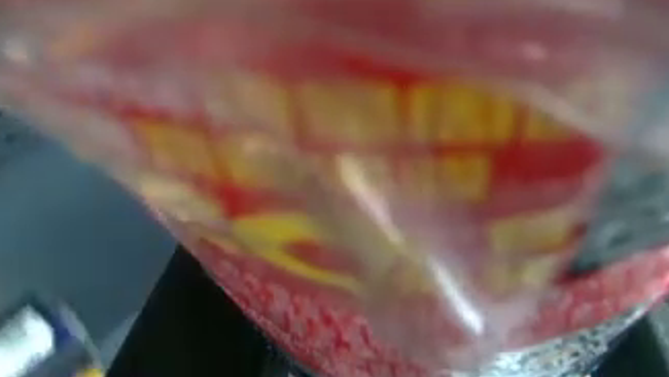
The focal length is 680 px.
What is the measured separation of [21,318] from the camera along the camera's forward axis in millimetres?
285

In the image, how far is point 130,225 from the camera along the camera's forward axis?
1.477ft

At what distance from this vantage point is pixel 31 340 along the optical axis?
278 millimetres

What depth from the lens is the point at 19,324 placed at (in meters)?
0.28
